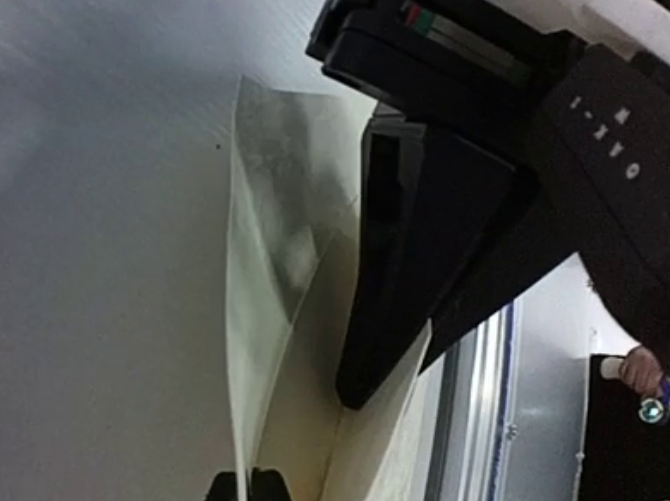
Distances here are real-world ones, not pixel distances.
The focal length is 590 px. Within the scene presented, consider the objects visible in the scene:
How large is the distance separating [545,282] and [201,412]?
0.423 meters

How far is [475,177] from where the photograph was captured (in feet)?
0.395

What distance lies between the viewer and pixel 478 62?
0.113 metres

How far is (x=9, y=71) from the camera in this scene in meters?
0.105

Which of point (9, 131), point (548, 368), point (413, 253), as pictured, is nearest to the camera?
point (9, 131)

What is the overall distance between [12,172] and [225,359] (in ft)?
0.258

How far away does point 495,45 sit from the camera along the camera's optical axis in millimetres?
113

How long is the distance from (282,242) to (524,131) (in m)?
0.081

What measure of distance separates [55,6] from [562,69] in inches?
4.48

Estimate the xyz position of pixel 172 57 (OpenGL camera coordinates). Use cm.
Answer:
(-4.3, 5.2, -14.7)

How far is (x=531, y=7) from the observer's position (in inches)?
4.36

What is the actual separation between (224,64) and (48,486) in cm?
12.5

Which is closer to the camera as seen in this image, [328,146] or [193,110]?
[193,110]

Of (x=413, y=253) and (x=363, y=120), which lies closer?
(x=413, y=253)

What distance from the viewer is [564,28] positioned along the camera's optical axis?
108 mm

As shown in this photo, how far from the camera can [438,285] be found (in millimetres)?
134

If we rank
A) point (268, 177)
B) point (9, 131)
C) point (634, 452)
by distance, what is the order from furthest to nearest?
point (634, 452)
point (268, 177)
point (9, 131)

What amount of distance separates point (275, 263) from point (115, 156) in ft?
0.189

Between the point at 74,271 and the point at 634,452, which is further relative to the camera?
the point at 634,452

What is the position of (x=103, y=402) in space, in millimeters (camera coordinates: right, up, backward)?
(-51, -36, -123)

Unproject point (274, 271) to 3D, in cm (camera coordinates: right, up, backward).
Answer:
(-1.7, -0.6, -16.7)

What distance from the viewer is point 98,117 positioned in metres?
0.126

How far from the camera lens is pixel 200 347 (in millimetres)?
151
